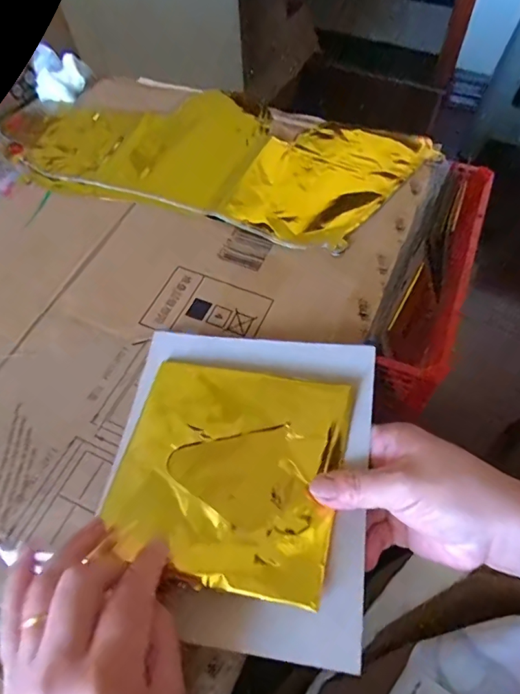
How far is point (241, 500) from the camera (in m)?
0.286
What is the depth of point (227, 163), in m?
0.472
